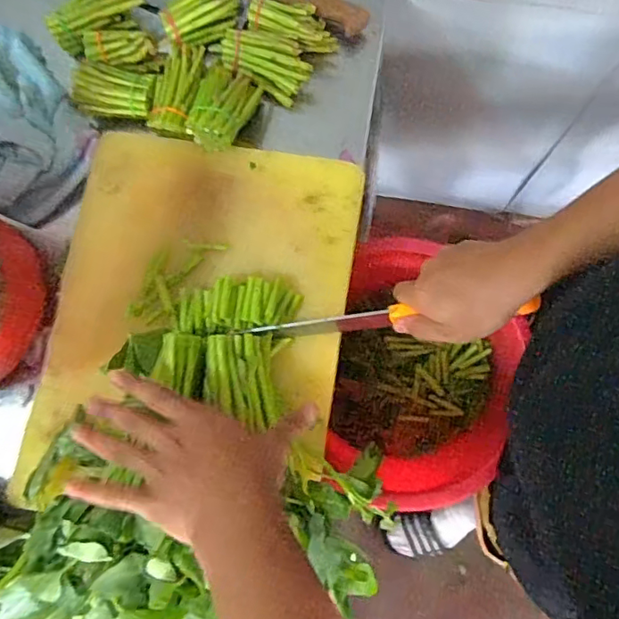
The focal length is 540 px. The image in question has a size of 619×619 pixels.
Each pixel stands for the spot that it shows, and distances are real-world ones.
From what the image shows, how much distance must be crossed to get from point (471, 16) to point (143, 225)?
20.10 inches

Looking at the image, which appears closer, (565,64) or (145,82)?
(145,82)

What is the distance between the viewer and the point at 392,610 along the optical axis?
4.289ft

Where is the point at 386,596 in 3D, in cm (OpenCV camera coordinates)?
(18.9, 67.5, 131.3)

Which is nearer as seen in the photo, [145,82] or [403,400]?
[145,82]

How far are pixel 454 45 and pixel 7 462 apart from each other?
780mm

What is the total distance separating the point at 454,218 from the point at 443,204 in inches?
2.06

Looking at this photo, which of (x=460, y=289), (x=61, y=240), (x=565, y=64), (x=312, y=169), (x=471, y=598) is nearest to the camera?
(x=460, y=289)

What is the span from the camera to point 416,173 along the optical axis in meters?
1.268

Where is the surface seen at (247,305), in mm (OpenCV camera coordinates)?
(-60, -6, 558)

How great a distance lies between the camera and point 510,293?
16.96 inches

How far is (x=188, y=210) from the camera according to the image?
612 millimetres

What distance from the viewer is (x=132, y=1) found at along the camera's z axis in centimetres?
62.9

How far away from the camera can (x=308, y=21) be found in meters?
0.600

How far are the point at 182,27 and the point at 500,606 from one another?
138.3cm

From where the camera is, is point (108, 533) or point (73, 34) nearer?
point (108, 533)

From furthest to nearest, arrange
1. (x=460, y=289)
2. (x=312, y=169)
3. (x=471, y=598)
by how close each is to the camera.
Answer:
(x=471, y=598), (x=312, y=169), (x=460, y=289)

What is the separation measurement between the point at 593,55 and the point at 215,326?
2.140ft

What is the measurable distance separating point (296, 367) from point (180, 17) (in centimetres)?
41.6

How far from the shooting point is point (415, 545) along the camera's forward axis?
129.1 centimetres

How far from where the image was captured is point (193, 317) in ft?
1.880

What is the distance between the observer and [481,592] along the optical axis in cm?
130.4

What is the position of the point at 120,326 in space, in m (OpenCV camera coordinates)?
(-0.197, 0.015, 0.605)
